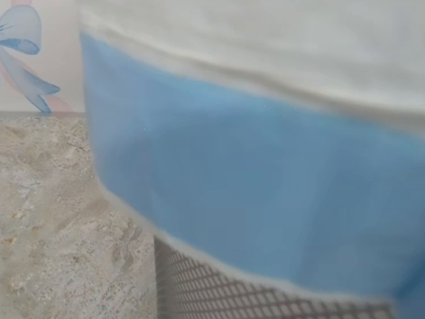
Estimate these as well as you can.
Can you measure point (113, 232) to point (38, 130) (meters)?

About 0.180 m

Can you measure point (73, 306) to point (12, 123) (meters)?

About 0.259 m

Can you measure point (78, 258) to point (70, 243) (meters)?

About 0.016 m

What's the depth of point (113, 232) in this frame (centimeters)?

About 33.5 cm

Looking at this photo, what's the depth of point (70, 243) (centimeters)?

About 31.8 cm

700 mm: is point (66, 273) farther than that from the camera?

No

